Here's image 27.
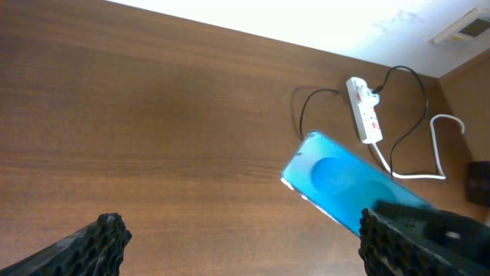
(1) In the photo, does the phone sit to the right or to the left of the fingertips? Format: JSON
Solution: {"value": "right"}
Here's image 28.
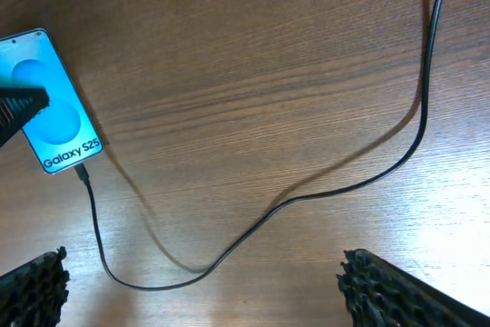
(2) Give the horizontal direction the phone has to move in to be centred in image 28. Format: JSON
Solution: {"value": "right"}
